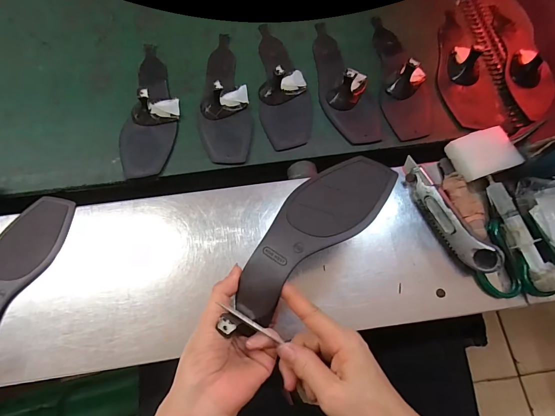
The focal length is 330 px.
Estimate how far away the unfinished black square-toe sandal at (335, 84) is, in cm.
48.5
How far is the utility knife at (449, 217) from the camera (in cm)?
39.5
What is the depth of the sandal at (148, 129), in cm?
46.8
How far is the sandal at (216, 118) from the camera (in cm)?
47.6
